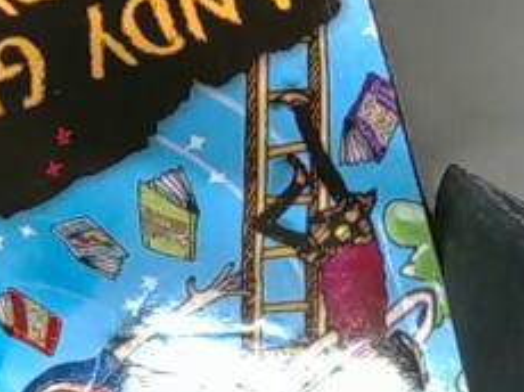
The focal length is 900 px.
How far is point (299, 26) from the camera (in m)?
0.13
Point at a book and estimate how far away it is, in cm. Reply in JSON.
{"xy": [167, 199], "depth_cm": 14.1}
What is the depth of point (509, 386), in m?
0.12
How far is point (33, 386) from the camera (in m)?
0.15
